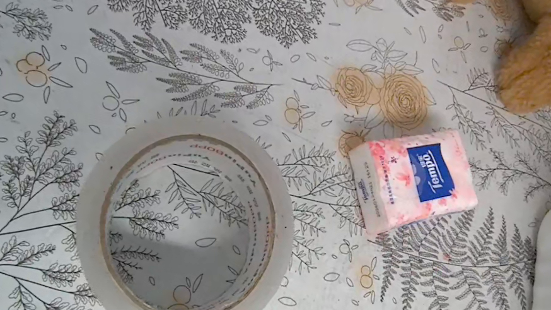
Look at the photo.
- If the image were flipped top-to-bottom, would the pink packet seen at column 410, row 171 lie to the left or right of the tape roll seen at column 183, row 206?
- right
- To slide the tape roll seen at column 183, row 206 toward the centre of the photo, which side of it should you push on, right or left?
- left
- Would you need to add to the pink packet seen at column 410, row 171's x-coordinate to reach the centre's x?
- no
